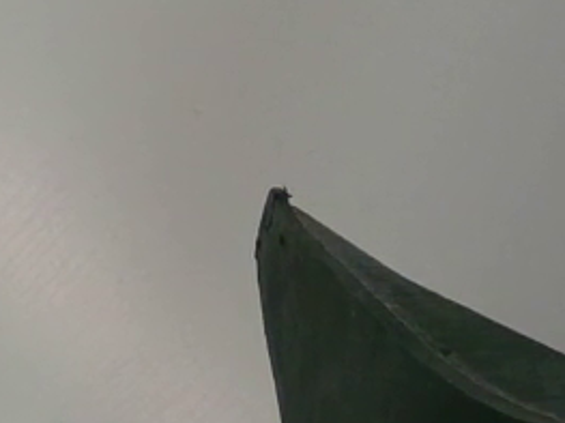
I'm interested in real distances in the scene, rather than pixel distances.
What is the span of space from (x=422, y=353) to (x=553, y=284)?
0.750ft

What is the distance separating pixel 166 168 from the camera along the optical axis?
1.154ft

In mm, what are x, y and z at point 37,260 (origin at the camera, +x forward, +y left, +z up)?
(372, 100, -21)

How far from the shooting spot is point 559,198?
311 mm

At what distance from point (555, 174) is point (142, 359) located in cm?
15.9

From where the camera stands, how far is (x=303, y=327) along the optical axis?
128 mm

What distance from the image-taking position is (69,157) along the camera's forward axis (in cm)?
36.5

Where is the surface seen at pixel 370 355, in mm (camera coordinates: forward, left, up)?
(105, -8, -15)

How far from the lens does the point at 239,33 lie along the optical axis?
1.110 feet

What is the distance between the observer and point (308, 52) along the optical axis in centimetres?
33.2

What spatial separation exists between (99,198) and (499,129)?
5.78 inches

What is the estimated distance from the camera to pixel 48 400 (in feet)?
1.229

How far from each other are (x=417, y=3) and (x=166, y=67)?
3.66 inches

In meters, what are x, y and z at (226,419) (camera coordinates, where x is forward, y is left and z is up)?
(0.351, 0.022, -0.075)

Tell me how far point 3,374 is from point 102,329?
5.3 cm

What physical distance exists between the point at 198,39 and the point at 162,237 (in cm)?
7.6

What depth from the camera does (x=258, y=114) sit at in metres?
0.339

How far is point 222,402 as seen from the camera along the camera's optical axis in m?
0.351
